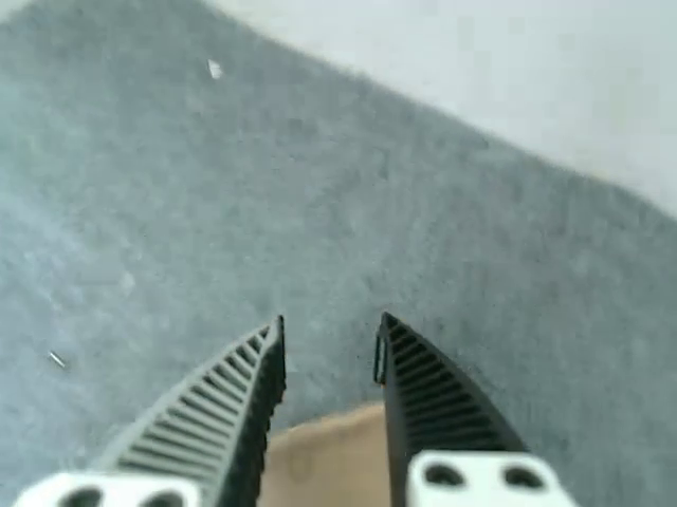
Range to pixel [407, 165]?
(A) 30 cm (B) 21 cm
A
Looking at this photo, what's the depth of pixel [405, 284]?
(A) 26 cm (B) 13 cm (C) 53 cm
A
Pixel [587, 180] to pixel [562, 137], how far?
(A) 6 cm (B) 3 cm
B
Quick one: depth of pixel [222, 123]?
(A) 71 cm (B) 47 cm (C) 31 cm (D) 21 cm
C
